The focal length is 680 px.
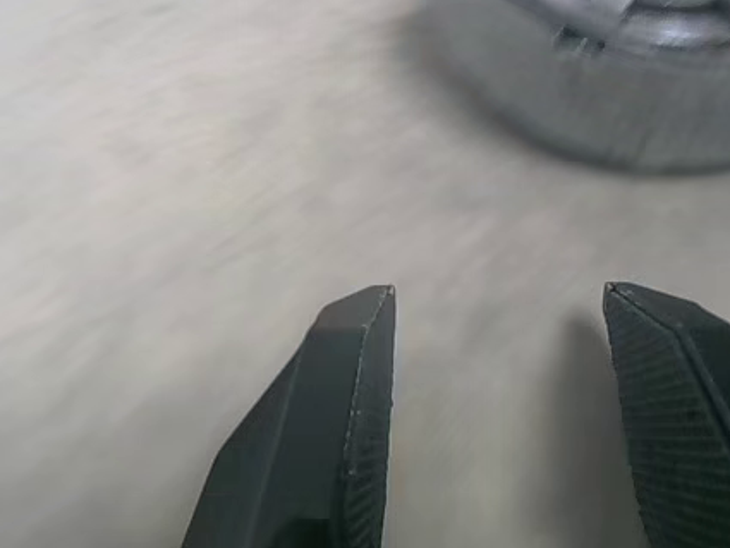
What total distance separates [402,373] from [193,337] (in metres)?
0.034

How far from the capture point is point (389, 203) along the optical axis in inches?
4.98

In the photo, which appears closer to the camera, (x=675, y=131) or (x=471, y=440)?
(x=471, y=440)

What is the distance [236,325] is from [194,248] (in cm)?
2.0

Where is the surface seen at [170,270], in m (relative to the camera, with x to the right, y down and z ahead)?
(-0.033, -0.001, 0.120)

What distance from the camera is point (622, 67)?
0.112 meters

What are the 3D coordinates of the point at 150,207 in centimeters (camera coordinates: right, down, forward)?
(-4.0, -1.3, 13.1)

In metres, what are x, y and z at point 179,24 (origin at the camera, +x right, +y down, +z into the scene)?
(-0.047, -0.064, 0.176)

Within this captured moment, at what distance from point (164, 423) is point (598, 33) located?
0.306 feet

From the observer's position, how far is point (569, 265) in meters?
0.113

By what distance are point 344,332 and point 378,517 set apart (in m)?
0.024

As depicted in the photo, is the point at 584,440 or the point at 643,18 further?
the point at 643,18

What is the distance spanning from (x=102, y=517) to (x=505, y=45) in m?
0.101

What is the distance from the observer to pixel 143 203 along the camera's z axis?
132 millimetres

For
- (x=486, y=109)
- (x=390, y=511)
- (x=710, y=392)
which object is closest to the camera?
(x=710, y=392)

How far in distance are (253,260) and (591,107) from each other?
0.067 meters

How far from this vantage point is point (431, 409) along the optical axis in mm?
98

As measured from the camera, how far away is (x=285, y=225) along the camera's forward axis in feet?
0.413

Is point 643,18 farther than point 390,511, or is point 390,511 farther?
point 643,18

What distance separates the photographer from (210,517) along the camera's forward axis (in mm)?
66

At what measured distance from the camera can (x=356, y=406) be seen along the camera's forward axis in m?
0.078

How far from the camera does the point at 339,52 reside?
162 mm

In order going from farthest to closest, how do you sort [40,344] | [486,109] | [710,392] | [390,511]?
[486,109] > [40,344] > [390,511] > [710,392]
